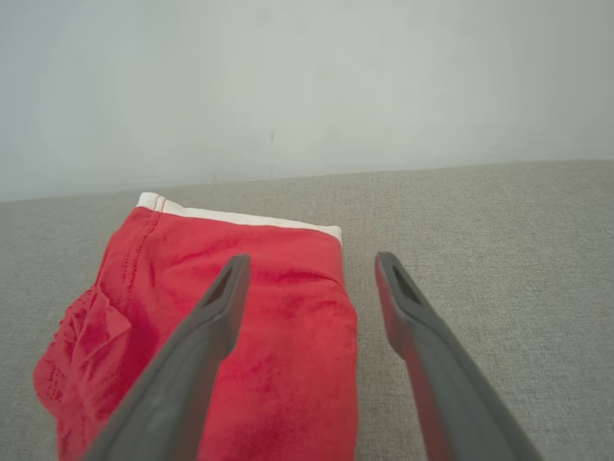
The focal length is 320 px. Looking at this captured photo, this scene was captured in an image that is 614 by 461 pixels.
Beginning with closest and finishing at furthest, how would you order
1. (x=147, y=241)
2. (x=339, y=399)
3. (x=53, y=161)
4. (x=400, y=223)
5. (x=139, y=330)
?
(x=339, y=399), (x=139, y=330), (x=147, y=241), (x=400, y=223), (x=53, y=161)

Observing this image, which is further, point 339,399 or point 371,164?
point 371,164

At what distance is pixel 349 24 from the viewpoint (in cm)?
43.0

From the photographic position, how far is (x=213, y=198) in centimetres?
37.2

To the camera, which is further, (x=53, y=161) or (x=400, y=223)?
(x=53, y=161)

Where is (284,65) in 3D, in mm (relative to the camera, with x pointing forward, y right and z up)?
(467, -31, 233)

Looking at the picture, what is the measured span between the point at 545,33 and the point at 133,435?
0.57m

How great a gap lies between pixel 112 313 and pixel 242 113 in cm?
41.0

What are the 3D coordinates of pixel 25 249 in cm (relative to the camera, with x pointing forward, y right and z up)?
(33.2, -28.9, -2.0)

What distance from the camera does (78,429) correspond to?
0.15 m

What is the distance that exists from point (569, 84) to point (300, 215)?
1.444ft

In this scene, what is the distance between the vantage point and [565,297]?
20.1cm

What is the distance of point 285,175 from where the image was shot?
1.859 feet

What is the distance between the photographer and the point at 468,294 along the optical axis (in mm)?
212

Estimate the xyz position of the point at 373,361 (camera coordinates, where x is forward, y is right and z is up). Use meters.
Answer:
(0.184, 0.041, -0.080)

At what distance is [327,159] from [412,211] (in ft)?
0.89

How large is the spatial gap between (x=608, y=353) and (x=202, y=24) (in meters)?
0.55

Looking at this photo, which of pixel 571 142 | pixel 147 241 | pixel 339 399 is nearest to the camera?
pixel 339 399

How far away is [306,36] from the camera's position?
1.456 ft

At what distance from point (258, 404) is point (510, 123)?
20.80 inches

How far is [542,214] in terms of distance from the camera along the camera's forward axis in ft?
0.90

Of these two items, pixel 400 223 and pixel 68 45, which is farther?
pixel 68 45

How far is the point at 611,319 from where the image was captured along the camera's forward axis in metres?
0.18
